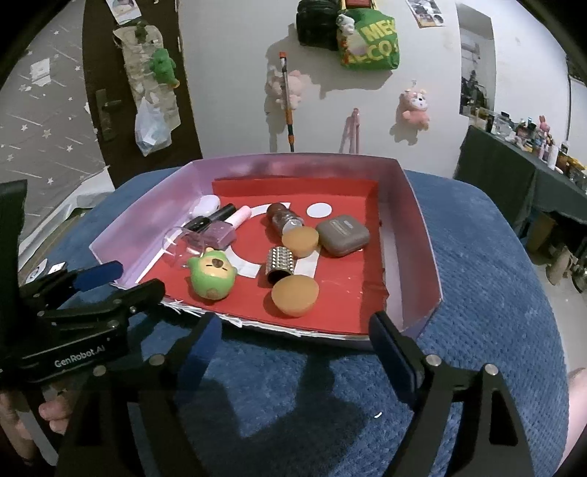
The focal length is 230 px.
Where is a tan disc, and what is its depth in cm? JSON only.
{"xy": [294, 294], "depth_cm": 17.2}
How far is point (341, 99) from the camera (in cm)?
106.4
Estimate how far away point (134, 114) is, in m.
0.730
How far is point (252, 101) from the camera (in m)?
1.148
